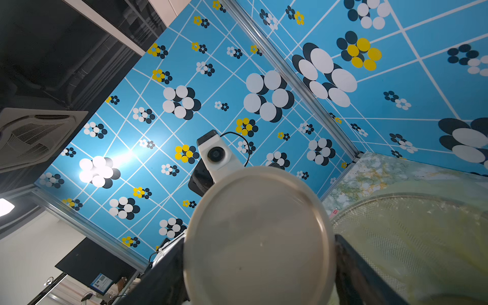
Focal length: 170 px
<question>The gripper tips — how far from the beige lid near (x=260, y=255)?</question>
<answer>approx 1.3 cm</answer>
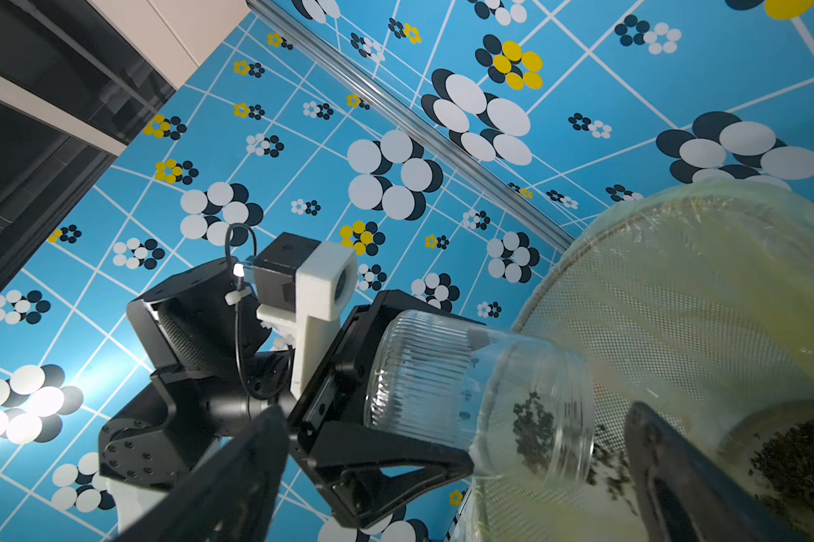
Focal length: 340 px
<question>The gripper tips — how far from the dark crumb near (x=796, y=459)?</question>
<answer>approx 42.7 cm</answer>
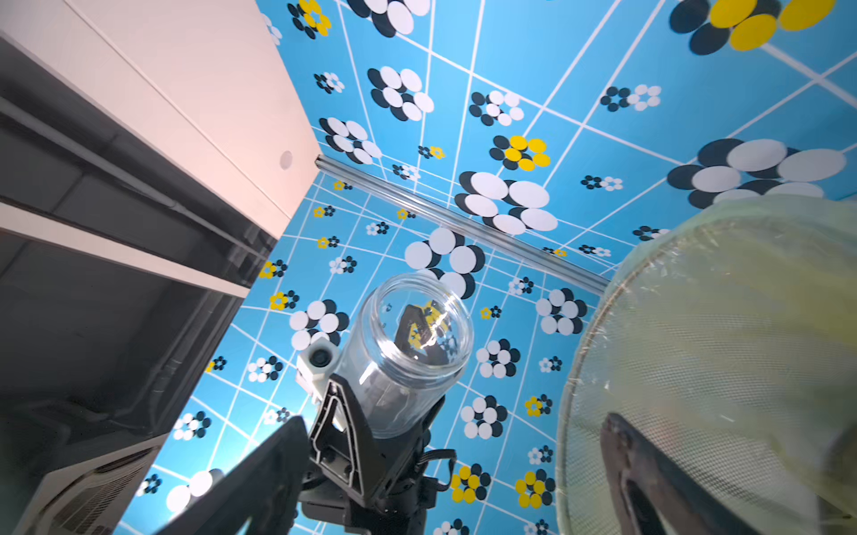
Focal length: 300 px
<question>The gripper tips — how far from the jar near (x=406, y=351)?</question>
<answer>approx 9.1 cm</answer>
